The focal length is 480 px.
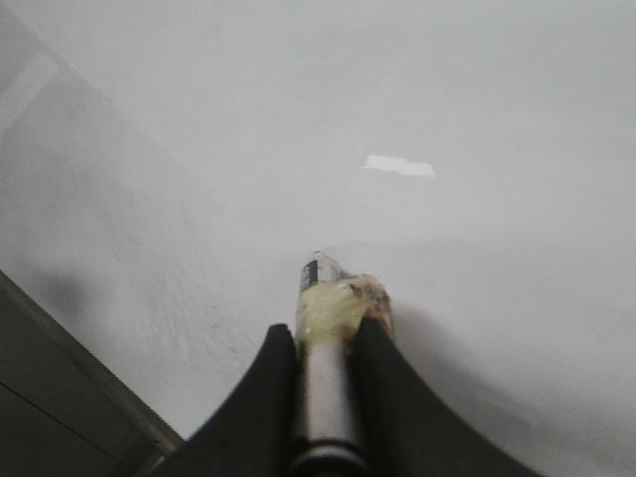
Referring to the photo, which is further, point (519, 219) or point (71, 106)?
point (71, 106)

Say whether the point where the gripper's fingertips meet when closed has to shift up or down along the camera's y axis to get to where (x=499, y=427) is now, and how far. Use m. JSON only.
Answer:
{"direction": "down", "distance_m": 0.035}

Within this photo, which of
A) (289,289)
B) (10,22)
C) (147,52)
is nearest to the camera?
(289,289)

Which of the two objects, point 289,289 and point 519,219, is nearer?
point 519,219

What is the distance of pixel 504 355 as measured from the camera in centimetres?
16.1

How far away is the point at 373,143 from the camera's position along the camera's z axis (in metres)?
0.189

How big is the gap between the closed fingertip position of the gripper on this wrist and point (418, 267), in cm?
7.4

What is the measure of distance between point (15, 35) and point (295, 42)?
1.105 feet

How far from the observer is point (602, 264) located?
14.0cm

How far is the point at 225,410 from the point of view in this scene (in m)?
0.077

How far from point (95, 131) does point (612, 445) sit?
0.342 m

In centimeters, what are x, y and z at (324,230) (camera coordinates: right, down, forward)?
(0.1, 0.1, 21.0)

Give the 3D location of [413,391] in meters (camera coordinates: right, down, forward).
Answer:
(0.015, 0.027, 0.082)

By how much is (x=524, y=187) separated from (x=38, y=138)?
1.332 ft

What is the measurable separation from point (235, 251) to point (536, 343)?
152mm

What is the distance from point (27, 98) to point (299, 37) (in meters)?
0.322

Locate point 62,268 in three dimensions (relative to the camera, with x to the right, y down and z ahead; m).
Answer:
(-0.221, 0.035, 0.417)

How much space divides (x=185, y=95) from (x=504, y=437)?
8.76 inches

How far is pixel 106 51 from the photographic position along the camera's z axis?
1.049 feet

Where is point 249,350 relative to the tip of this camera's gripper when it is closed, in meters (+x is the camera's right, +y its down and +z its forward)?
(-0.038, 0.032, 0.136)

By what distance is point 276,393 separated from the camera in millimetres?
82

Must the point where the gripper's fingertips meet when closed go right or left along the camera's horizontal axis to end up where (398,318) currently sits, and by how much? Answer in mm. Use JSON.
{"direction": "right", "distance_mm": 29}

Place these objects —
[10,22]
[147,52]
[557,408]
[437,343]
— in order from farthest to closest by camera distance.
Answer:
1. [10,22]
2. [147,52]
3. [437,343]
4. [557,408]

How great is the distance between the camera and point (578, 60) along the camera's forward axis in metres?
0.139

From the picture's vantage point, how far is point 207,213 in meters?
0.266

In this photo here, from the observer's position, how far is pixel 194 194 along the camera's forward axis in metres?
0.272

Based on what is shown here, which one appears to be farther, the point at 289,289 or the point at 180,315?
the point at 180,315
